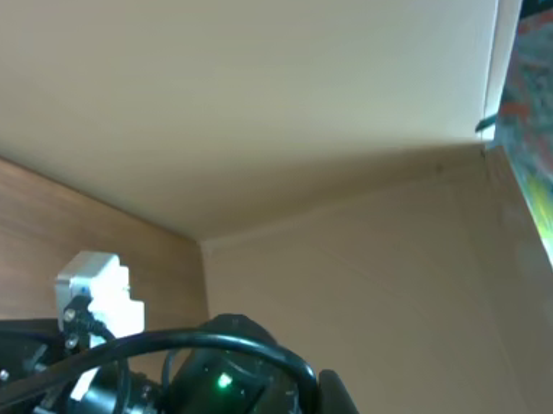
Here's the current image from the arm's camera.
How far is the beige wall at <210, 94> from me, looking through this camera?
a. 100 cm
b. 48 cm
c. 69 cm
c
nearer the camera? the spot at <155, 36> or the spot at <530, 121>
a. the spot at <530, 121>
b. the spot at <155, 36>
b
Determine whether the spot at <227, 110> is positioned at a distance of less than 200 cm from the camera.
a. No
b. Yes
b
